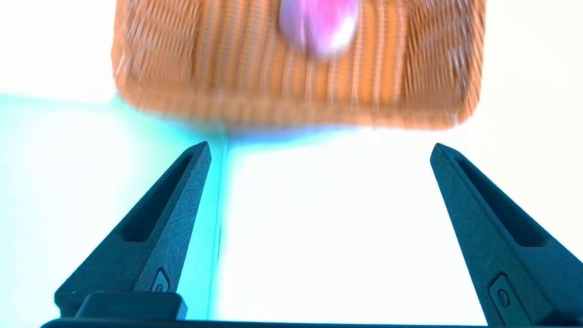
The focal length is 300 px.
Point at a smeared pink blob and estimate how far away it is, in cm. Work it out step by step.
Position in the image: (319, 23)
Edge pixels: (280, 29), (355, 29)
Apparent span = 355 − 280 = 75 px
Physical span ≈ 8.0 cm
Depth = focal length × physical span / apparent span = 300 × 8.0 / 75 = 32.0 cm
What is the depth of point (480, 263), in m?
0.09
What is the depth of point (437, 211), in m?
0.32
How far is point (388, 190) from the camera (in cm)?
32.1
